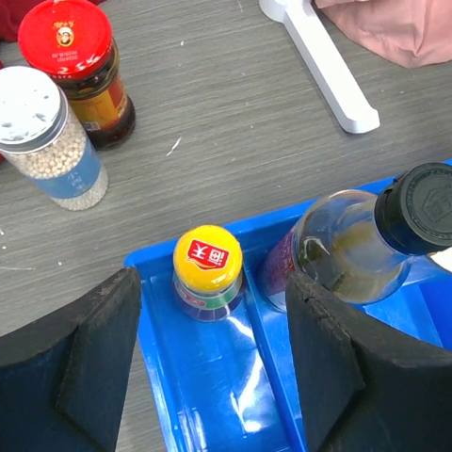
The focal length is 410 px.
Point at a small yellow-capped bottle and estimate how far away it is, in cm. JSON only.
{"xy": [208, 254], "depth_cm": 19.5}
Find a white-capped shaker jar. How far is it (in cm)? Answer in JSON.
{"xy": [25, 121], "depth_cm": 25.6}
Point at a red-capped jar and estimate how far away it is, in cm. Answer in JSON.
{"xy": [67, 44], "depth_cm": 28.5}
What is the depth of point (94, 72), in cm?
29.5
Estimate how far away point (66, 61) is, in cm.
28.2
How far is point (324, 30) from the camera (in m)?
0.434
